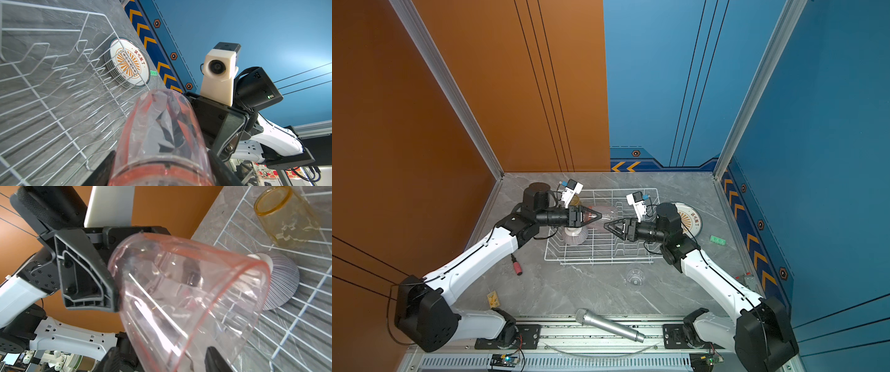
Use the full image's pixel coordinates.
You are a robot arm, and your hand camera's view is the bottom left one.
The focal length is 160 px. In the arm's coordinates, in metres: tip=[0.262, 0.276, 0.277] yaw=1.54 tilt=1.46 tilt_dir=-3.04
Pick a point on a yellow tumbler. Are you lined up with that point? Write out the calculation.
Yellow tumbler: at (286, 218)
Going straight down, the gripper lands at: (163, 355)
Error right in the picture ≈ 0.127 m
Error up in the picture ≈ 0.218 m
Picture right, in the arm's axes = (cos(yaw), sin(yaw)) = (cos(1.54), sin(1.54)) = (0.031, 1.000)
Picture up, in the arm's axes = (-sin(yaw), cos(yaw)) = (-1.000, 0.031)
Move = error right × picture right + error up × picture up = 0.127 × (0.031, 1.000) + 0.218 × (-1.000, 0.031) = (-0.214, 0.134) m
Goal = tip + move = (0.262, 0.276) + (-0.214, 0.134) = (0.048, 0.410) m
Length of the move = √((-0.214)² + 0.134²) = 0.252 m
Lined up (within 0.02 m)? 0.252 ≥ 0.02, so no
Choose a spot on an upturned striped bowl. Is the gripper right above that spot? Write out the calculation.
Upturned striped bowl: at (281, 283)
Going straight down, the gripper lands at: (163, 355)
Error right in the picture ≈ 0.058 m
Error up in the picture ≈ 0.147 m
Picture right, in the arm's axes = (cos(yaw), sin(yaw)) = (cos(1.54), sin(1.54)) = (0.031, 1.000)
Picture up, in the arm's axes = (-sin(yaw), cos(yaw)) = (-1.000, 0.031)
Move = error right × picture right + error up × picture up = 0.058 × (0.031, 1.000) + 0.147 × (-1.000, 0.031) = (-0.145, 0.063) m
Goal = tip + move = (0.262, 0.276) + (-0.145, 0.063) = (0.117, 0.339) m
Length of the move = √((-0.145)² + 0.063²) = 0.158 m
Lined up (within 0.02 m)? 0.158 ≥ 0.02, so no
